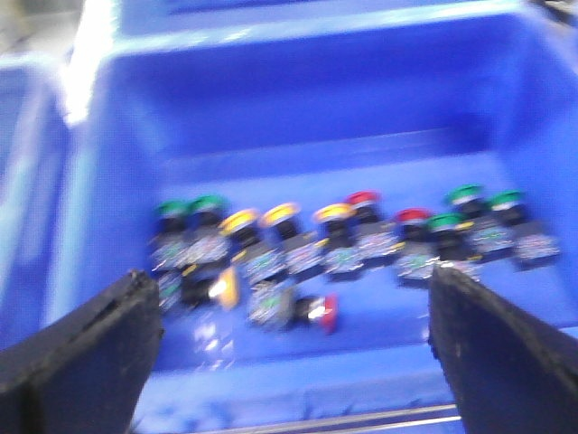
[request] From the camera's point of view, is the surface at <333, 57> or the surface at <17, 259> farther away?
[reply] the surface at <333, 57>
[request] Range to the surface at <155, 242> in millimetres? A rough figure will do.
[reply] About 447 millimetres from the camera.
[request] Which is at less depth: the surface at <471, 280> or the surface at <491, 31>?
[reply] It's the surface at <471, 280>.
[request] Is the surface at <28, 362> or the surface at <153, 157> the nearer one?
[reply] Should be the surface at <28, 362>.
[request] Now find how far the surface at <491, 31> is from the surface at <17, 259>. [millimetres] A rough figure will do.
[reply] The distance is about 461 millimetres.
